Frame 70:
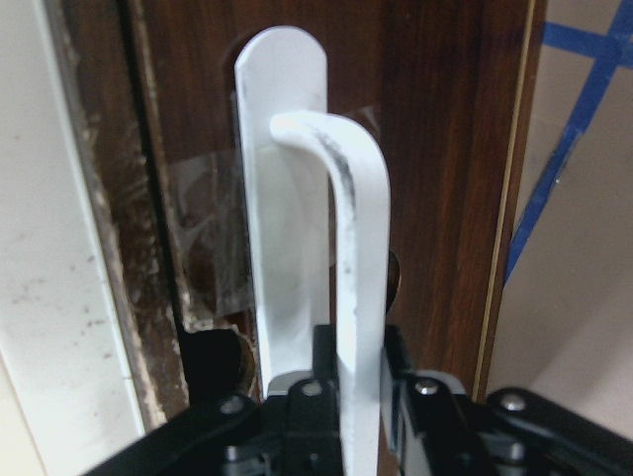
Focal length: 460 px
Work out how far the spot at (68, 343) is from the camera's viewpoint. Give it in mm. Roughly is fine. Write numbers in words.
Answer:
one hundred twenty-one millimetres
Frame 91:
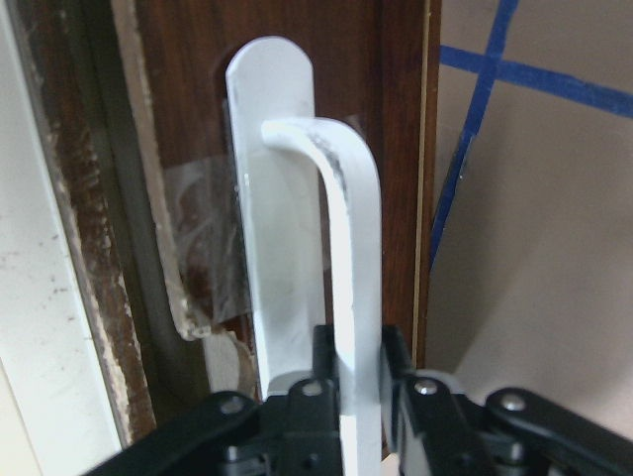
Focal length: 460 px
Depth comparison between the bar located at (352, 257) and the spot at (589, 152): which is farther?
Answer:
the spot at (589, 152)
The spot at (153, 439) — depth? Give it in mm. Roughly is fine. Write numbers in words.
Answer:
ninety-two millimetres
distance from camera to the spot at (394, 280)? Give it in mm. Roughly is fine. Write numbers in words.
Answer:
two hundred eighty-four millimetres
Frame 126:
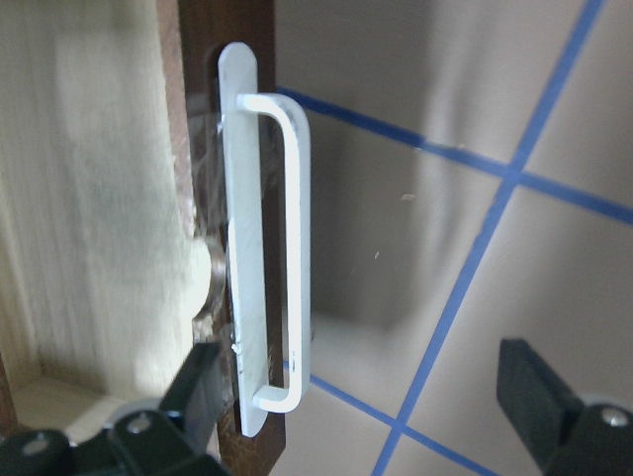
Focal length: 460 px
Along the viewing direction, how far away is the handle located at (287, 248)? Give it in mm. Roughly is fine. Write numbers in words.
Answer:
two hundred nineteen millimetres
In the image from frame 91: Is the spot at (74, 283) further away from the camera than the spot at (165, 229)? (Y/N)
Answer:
Y
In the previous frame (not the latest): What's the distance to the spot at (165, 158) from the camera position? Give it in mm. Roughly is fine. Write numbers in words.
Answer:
one hundred fourteen millimetres
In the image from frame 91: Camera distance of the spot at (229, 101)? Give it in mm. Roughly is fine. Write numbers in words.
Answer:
one hundred twenty millimetres
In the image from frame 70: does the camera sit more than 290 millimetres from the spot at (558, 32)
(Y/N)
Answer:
N
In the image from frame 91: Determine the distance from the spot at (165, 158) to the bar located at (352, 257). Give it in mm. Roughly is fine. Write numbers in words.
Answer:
fifty-two millimetres
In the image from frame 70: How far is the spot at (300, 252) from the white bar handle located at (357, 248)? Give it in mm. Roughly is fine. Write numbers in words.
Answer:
thirty millimetres
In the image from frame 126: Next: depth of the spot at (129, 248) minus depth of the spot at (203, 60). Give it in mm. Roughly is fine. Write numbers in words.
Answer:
one hundred thirty millimetres
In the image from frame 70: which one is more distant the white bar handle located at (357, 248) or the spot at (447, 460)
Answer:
the white bar handle located at (357, 248)
